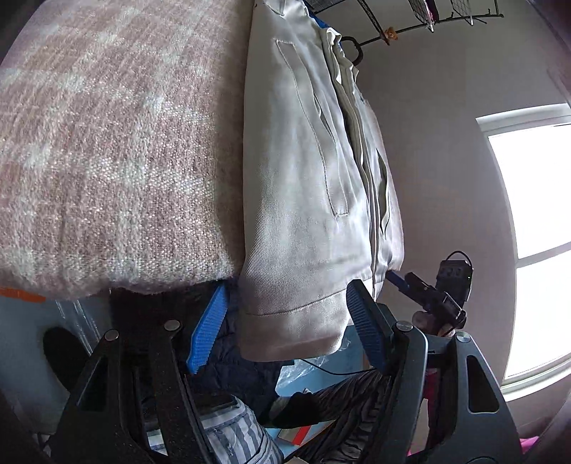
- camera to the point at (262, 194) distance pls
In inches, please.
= 4.9
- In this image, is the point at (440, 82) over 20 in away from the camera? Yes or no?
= yes
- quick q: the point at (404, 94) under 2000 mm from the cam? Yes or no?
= yes
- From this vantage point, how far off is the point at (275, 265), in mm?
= 128
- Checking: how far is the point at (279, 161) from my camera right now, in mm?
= 135
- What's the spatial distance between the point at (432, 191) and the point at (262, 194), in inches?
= 48.9
